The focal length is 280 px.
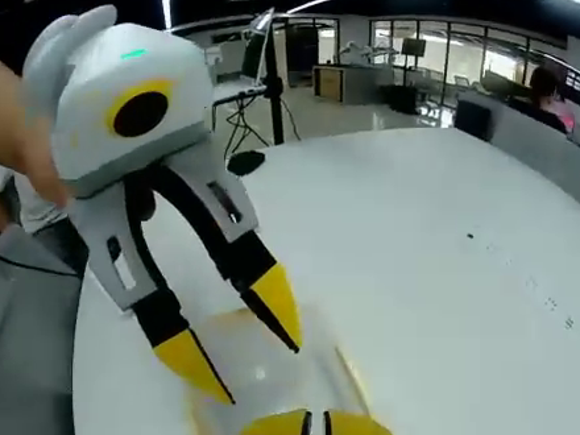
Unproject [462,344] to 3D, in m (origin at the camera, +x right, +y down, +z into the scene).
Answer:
(0.180, 0.125, 0.226)

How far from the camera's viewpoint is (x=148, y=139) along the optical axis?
4.14 inches

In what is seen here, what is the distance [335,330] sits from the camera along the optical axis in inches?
10.24

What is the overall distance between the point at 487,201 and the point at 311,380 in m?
0.494

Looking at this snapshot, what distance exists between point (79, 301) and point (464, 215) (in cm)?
64.4

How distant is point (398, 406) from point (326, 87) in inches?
207.96

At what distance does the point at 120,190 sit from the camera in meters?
0.123

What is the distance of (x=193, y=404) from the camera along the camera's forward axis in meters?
0.201

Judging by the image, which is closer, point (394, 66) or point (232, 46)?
point (394, 66)

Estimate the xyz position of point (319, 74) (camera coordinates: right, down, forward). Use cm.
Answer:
(49.2, -274.3, 474.7)

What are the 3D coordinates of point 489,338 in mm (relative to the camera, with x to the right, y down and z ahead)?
(220, 122, 226)

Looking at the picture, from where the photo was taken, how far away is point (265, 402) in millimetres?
201

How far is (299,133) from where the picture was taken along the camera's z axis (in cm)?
324.6

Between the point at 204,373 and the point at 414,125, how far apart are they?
4257mm

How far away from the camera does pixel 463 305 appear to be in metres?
0.267

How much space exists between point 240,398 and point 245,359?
4.2cm

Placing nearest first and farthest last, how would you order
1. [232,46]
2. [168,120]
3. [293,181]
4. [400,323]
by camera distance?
[168,120] < [400,323] < [293,181] < [232,46]

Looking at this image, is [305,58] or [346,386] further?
[305,58]

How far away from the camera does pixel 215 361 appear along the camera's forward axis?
0.782ft

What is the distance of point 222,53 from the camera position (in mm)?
5091

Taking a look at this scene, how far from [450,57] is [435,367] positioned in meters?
5.763

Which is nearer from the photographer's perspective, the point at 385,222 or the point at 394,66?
the point at 385,222

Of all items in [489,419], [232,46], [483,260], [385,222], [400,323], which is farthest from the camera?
[232,46]
